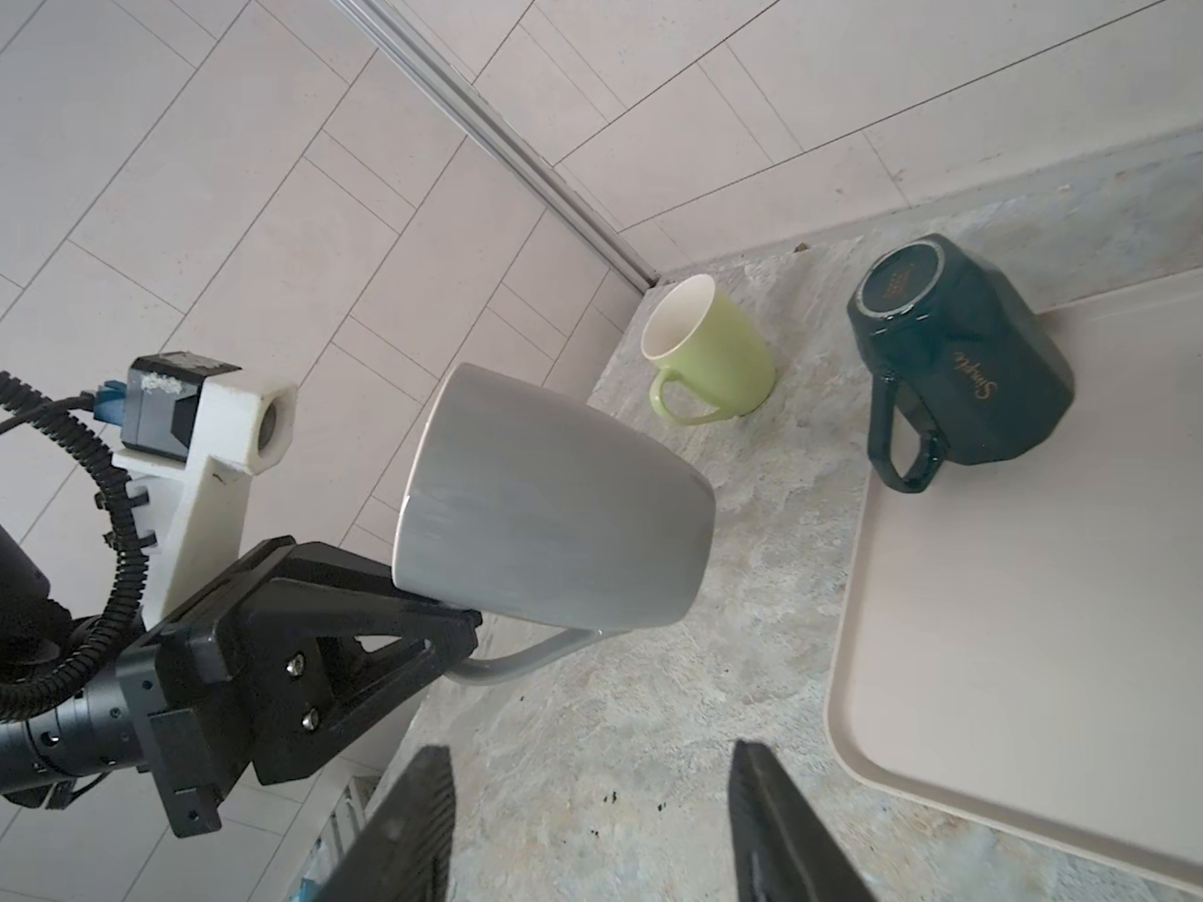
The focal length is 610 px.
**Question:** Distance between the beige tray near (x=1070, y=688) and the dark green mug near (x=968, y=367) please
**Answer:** 150 millimeters.

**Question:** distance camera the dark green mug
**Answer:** 324 millimeters.

